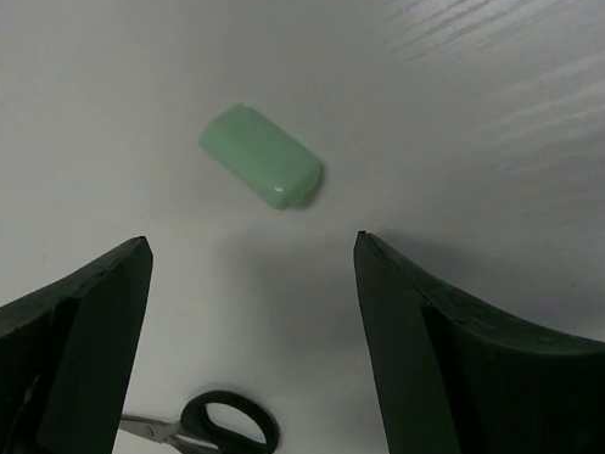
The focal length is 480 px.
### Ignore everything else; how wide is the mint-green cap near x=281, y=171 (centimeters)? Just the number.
2.3

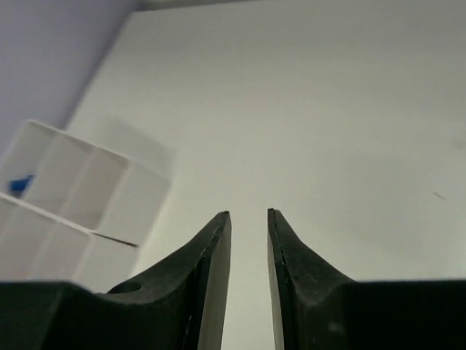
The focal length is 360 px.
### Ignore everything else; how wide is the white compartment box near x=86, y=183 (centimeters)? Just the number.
9.1

